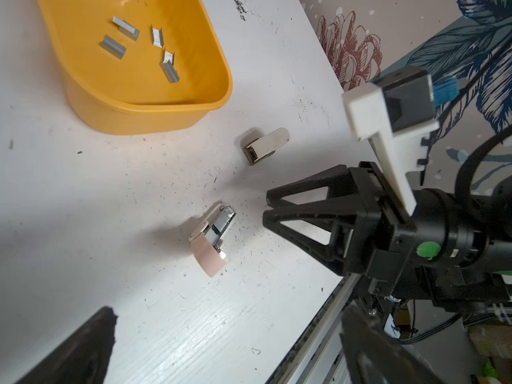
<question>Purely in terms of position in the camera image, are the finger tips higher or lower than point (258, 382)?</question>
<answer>The finger tips are higher in the camera image.</answer>
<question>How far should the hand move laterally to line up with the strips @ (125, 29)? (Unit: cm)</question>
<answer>About 11.3 cm left.</answer>
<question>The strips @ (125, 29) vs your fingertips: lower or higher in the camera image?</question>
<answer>In the camera image, the strips @ (125, 29) appears higher than the fingertips.</answer>
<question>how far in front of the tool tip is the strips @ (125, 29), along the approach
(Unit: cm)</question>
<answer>I'd say 25.6 cm.</answer>
